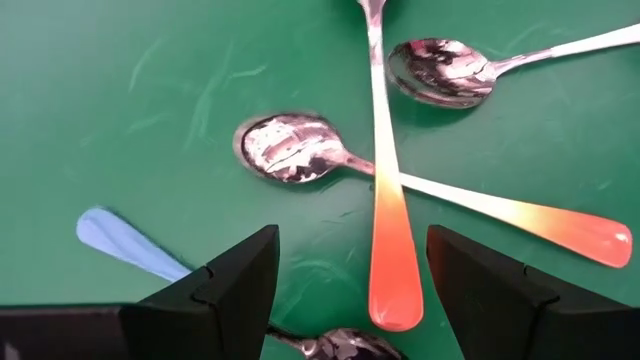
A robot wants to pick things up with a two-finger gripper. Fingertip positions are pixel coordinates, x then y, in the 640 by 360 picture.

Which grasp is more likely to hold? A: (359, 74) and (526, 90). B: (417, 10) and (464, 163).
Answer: B

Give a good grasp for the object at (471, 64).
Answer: [[428, 30], [456, 138]]

